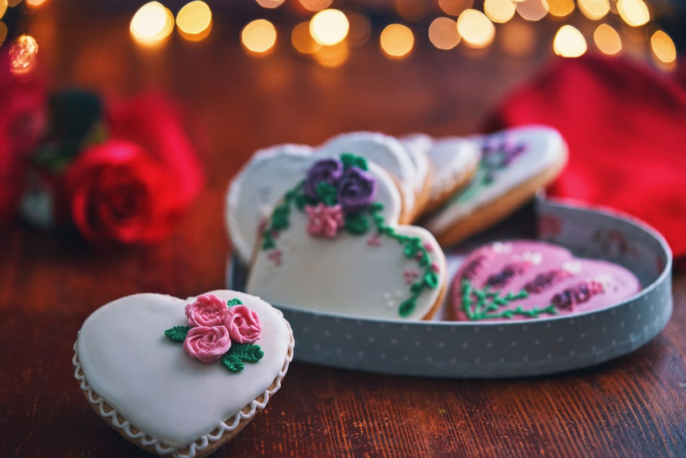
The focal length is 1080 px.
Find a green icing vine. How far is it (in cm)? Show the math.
Position in the image: (495, 302)
Opposite edges: (461, 299), (556, 312)
Size in the image = √((556 - 461)² + (312 - 299)²) = 96 px
True size ≈ 3.9 cm
Depth = focal length · true size / size in the image = 1080 · 3.9 / 96 = 43.9 cm
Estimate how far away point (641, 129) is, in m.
0.616
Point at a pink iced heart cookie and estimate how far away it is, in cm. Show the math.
Position in the image: (534, 283)
Opposite edges: (452, 286), (637, 280)
Size in the image = √((637 - 452)² + (286 - 280)²) = 185 px
True size ≈ 7.8 cm
Depth = focal length · true size / size in the image = 1080 · 7.8 / 185 = 45.5 cm
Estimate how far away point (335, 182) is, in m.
0.456
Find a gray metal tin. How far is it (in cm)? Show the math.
Position in the image: (505, 337)
Opposite edges: (295, 358), (669, 282)
Size in the image = √((669 - 295)² + (358 - 282)²) = 382 px
True size ≈ 15.0 cm
Depth = focal length · true size / size in the image = 1080 · 15.0 / 382 = 42.4 cm
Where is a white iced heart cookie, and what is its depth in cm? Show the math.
Position in the image: (347, 248)
Opposite edges: (270, 222), (444, 279)
Size in the image = √((444 - 270)² + (279 - 222)²) = 183 px
True size ≈ 7.6 cm
Depth = focal length · true size / size in the image = 1080 · 7.6 / 183 = 44.9 cm
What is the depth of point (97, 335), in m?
0.391
